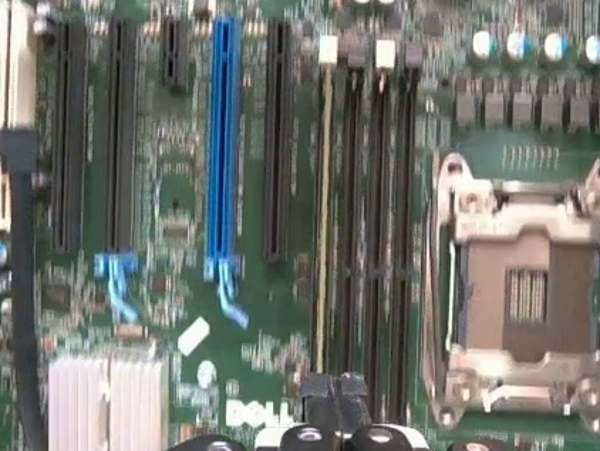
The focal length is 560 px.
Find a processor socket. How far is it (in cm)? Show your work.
Position in the image: (536, 268)
Edge pixels: (526, 412), (530, 184)
Span in the image = √((530 - 526)² + (412 - 184)²) = 228 px
Real span ≈ 8.5 cm
Depth = focal length × real span / span in the image = 560 × 8.5 / 228 = 20.9 cm
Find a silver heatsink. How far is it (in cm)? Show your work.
Position in the image: (107, 399)
Edge pixels: (49, 413), (165, 410)
Span in the image = √((165 - 49)² + (413 - 410)²) = 116 px
Real span ≈ 4.5 cm
Depth = focal length × real span / span in the image = 560 × 4.5 / 116 = 21.7 cm
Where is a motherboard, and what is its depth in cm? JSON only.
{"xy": [337, 147], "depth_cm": 21.4}
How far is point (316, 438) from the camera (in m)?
0.105
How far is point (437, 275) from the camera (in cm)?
21.1
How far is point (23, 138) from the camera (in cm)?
20.3
